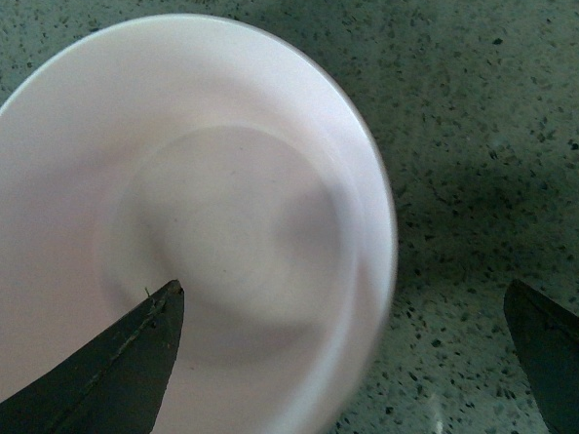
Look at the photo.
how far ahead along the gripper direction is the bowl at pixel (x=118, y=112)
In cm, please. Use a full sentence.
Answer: Along the gripper's pointing direction, the bowl at pixel (x=118, y=112) lies ahead of the fingertips by 4.6 cm.
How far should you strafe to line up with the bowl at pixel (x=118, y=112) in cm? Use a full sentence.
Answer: The sideways correction needed to align the end effector with the bowl at pixel (x=118, y=112) is 7.0 cm to the left.
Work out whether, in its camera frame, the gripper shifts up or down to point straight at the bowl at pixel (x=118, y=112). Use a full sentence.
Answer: In the wrist camera image, pointing straight at the bowl at pixel (x=118, y=112) requires the gripper to move up.
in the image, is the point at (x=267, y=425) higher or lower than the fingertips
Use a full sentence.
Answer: The point at (x=267, y=425) is lower in the image.
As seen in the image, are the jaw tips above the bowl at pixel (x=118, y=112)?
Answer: No.
